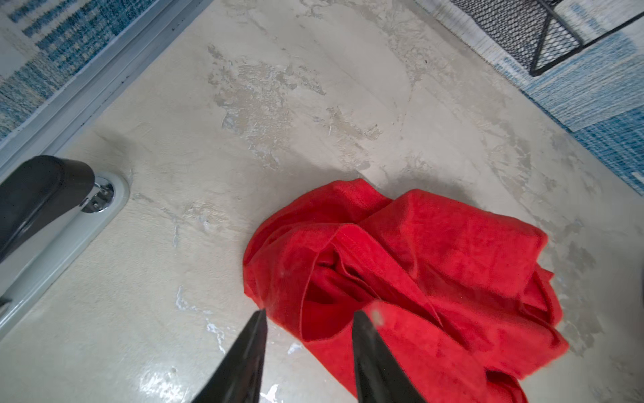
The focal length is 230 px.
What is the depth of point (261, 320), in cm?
8.6
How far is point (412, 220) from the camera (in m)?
0.214
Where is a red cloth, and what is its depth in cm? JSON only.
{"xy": [419, 259], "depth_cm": 20.4}
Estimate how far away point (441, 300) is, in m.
0.181
